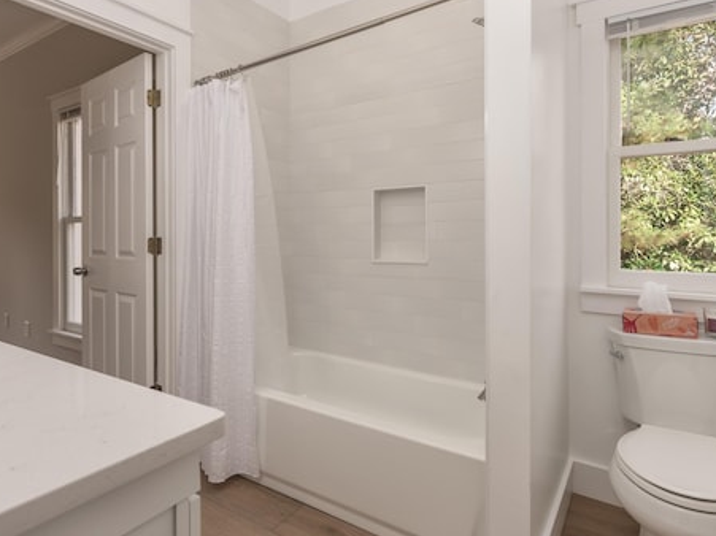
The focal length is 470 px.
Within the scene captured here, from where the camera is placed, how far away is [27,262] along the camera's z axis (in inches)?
144

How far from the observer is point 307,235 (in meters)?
2.90

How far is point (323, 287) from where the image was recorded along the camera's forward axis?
2.86 m

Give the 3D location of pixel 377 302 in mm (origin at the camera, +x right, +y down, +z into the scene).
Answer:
(99, 184, 2659)

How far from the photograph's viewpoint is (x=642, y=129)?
2.12 meters

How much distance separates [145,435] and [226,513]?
5.35ft

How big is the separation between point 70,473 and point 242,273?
165 cm

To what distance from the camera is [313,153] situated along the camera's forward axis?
284 cm

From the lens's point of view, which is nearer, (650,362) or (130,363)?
(650,362)

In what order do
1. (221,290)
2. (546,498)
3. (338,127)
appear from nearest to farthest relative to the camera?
(546,498), (221,290), (338,127)

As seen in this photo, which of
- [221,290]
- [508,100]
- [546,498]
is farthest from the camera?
[221,290]

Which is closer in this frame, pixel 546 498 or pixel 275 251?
pixel 546 498

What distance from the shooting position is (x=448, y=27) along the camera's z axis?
2.33 meters

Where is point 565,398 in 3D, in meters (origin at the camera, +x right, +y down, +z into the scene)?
(0.90, 0.57, 2.16)

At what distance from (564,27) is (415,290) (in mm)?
1391

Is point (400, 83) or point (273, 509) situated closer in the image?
point (273, 509)

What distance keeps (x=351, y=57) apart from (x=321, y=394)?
1947mm

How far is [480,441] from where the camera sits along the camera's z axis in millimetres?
2242

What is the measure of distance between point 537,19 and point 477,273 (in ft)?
3.91

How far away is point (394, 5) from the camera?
2560 mm

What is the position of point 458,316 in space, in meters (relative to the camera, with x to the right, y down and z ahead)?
(0.49, 0.23, 2.41)

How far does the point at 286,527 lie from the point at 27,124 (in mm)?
3585

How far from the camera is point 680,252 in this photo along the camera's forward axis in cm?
207
